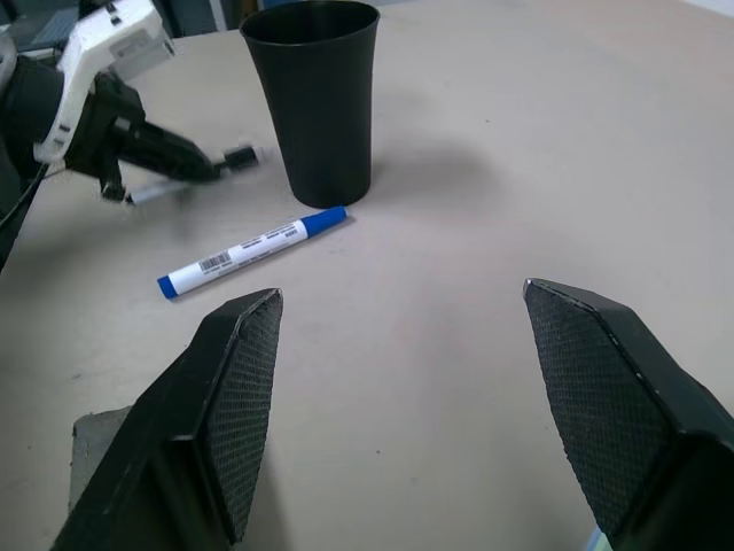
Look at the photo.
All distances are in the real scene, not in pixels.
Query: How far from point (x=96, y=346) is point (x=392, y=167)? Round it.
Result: around 24 cm
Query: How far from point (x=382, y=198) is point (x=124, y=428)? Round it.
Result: around 28 cm
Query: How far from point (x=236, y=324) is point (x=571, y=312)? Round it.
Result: around 6 cm
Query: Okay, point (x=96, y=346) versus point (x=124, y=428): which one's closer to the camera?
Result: point (x=124, y=428)
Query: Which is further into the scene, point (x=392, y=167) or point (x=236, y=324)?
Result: point (x=392, y=167)
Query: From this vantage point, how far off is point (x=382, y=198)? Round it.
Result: around 33 cm
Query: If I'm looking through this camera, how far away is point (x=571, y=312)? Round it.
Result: around 8 cm
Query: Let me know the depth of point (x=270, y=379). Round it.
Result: around 9 cm
